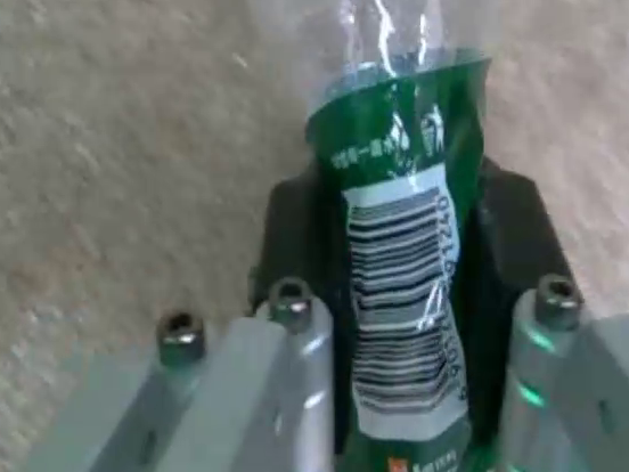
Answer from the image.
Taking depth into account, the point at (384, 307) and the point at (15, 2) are 3.9 inches apart.
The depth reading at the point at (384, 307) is 4.2 inches.
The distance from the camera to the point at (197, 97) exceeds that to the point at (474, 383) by 1.4 inches.
